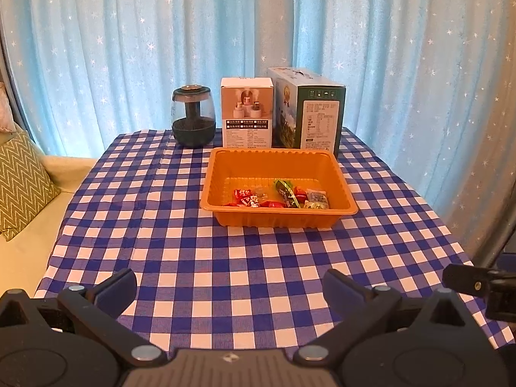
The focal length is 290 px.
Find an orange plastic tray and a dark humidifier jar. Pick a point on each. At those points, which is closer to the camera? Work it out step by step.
Orange plastic tray: at (232, 169), depth ≈ 64.1 cm
Dark humidifier jar: at (194, 122), depth ≈ 78.0 cm
Depths: 64.1 < 78.0
Closer to the camera: orange plastic tray
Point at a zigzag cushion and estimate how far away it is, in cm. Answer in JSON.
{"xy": [9, 176], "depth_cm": 96.1}
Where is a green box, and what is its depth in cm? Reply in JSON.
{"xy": [309, 102], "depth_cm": 61.3}
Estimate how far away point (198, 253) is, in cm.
47.6
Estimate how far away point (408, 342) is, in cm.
5.6
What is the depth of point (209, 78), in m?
0.966
